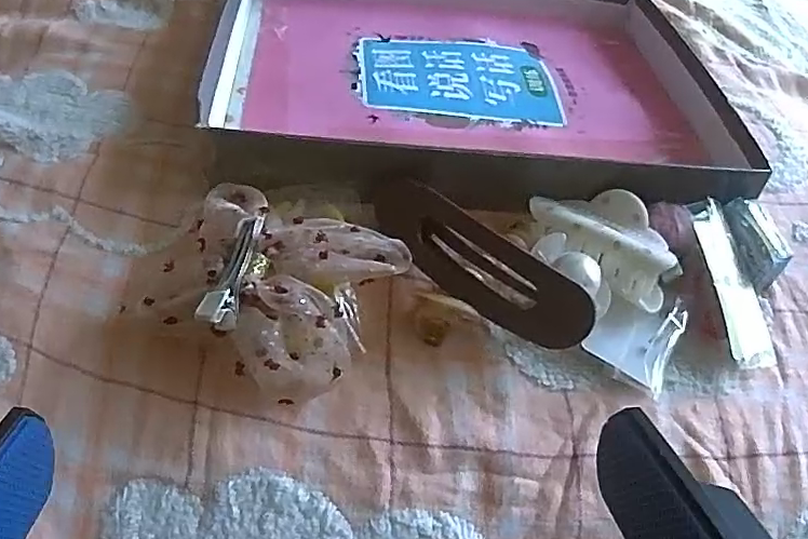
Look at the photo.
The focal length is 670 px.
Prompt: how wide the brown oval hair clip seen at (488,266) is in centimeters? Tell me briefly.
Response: 3 centimetres

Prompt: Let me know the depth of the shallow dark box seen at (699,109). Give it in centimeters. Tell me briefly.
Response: The shallow dark box seen at (699,109) sits about 38 centimetres away.

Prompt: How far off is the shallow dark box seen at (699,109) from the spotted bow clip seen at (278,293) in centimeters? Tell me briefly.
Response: Roughly 31 centimetres in a straight line.

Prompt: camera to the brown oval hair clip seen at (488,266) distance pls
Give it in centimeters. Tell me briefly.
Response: Close to 27 centimetres.

